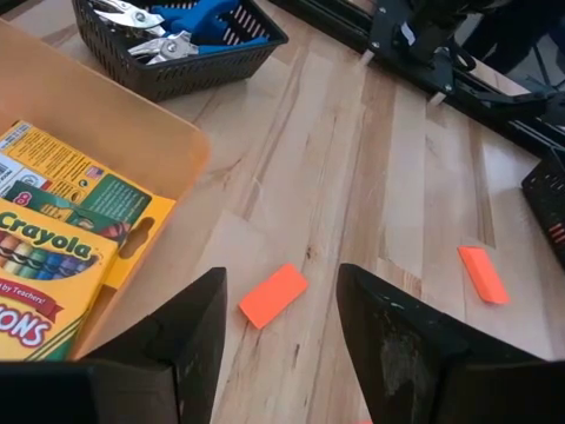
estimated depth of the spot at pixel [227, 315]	0.238 metres
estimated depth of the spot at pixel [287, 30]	0.457 metres
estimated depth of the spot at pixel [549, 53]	2.854 metres
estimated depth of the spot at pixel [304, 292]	0.272 metres
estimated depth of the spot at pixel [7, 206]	0.193 metres
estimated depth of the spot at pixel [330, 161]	0.359 metres
